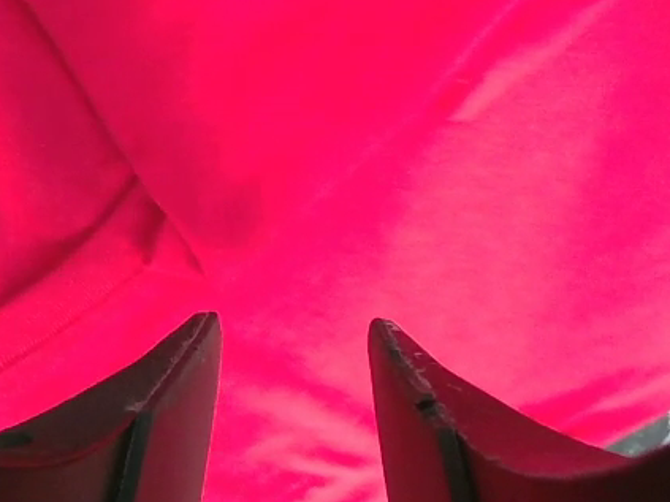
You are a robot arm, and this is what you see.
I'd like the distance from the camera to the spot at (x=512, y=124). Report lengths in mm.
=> 210mm
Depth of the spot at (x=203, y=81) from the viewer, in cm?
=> 15.1cm
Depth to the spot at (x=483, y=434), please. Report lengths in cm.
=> 8.0cm
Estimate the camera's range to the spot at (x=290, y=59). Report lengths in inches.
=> 6.3in
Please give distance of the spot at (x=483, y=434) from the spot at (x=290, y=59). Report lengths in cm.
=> 11.3cm
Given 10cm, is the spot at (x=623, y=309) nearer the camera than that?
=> No
